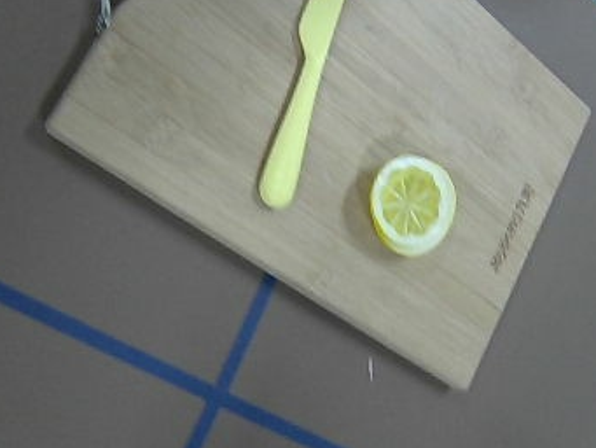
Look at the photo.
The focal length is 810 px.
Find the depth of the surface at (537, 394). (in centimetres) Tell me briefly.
The camera sees the surface at (537, 394) at a depth of 62.0 cm.

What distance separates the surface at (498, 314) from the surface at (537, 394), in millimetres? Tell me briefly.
The surface at (537, 394) lies at a distance from the surface at (498, 314) of about 85 mm.

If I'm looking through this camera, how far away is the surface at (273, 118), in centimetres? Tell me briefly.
Measured from the camera, the surface at (273, 118) is 50.6 cm away.

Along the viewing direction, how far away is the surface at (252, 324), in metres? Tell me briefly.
The surface at (252, 324) sits 0.515 m from the camera.

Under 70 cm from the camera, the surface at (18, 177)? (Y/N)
Y

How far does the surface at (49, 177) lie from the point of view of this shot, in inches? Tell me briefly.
The estimated depth of the surface at (49, 177) from the camera is 18.2 in.

